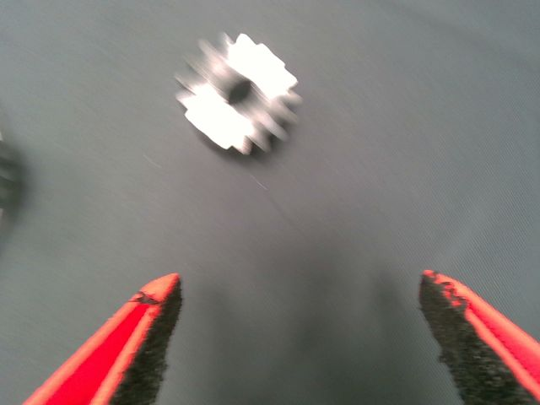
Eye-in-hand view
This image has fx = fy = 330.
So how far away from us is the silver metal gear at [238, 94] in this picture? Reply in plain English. 13.3 cm or so.
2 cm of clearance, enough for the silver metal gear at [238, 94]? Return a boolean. False
